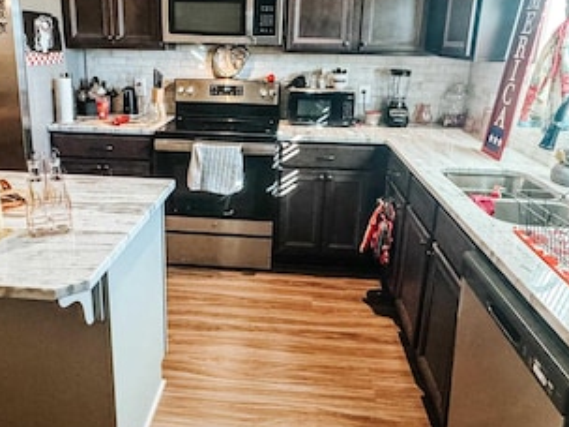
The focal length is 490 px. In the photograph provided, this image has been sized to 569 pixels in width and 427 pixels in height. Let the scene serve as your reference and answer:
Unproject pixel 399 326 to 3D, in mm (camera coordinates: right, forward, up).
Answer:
(628, 2838, -620)

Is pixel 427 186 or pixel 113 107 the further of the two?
pixel 113 107

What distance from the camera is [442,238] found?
6.79 ft

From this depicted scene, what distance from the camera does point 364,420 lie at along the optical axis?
2.19 metres

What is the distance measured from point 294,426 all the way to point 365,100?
7.80ft

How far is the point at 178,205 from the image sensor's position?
3.29 m

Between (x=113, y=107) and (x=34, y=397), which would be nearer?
(x=34, y=397)

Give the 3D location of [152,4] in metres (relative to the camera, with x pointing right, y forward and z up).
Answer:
(-0.92, 3.20, 1.46)

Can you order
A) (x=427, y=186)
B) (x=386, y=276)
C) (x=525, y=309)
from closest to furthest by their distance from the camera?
(x=525, y=309) < (x=427, y=186) < (x=386, y=276)

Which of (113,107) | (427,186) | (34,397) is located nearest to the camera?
(34,397)

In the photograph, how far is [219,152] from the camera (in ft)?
10.0

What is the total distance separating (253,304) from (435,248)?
1.25 m

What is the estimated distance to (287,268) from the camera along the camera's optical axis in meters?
3.44

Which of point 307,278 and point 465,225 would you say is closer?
point 465,225

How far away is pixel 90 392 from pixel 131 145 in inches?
76.3

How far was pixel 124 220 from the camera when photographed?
1.59m

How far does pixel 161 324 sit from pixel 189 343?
18.6 inches

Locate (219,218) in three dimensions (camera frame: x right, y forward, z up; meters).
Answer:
(-0.46, 3.29, -0.02)

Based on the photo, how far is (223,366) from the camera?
2.43 m

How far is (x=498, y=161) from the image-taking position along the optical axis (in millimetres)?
2657

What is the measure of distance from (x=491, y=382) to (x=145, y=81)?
10.2 ft

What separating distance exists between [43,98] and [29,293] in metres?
2.41

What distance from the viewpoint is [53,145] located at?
3210mm
